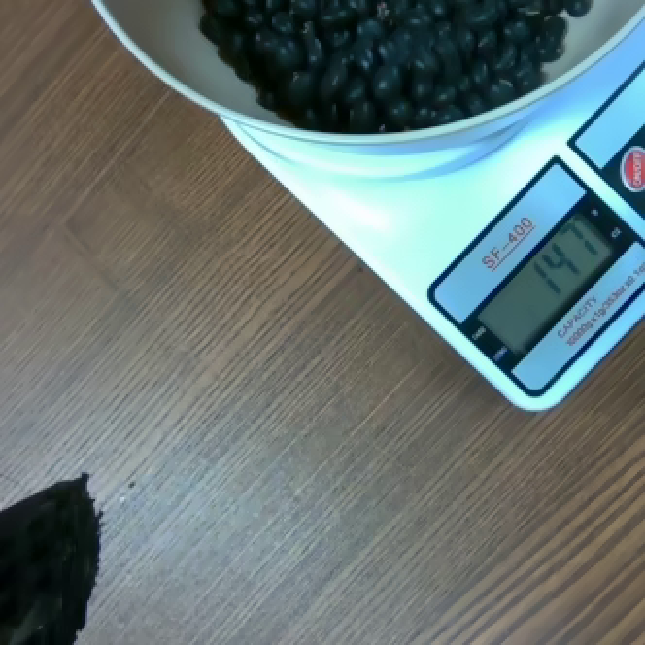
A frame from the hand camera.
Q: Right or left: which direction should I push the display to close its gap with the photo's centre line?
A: left
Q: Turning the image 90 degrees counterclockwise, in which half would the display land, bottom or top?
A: top
